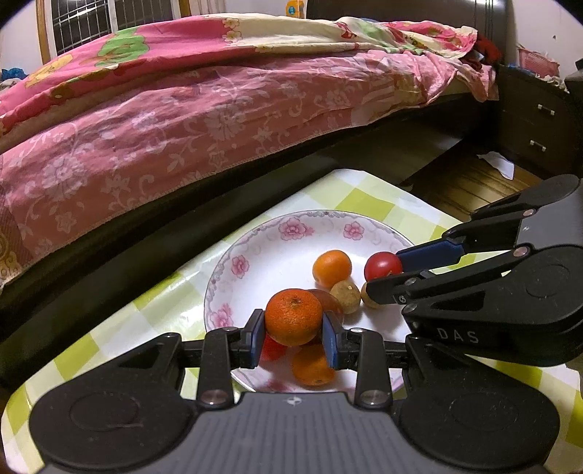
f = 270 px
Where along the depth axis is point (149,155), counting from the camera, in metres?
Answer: Its depth is about 0.197 metres.
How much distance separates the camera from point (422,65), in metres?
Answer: It's about 0.428 metres away.
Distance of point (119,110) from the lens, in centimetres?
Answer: Looks like 17.7 centimetres.
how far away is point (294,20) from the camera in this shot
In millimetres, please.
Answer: The depth is 285 millimetres.
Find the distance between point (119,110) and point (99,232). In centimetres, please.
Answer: About 11.0 centimetres, straight-line.
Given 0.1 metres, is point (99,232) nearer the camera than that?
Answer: no
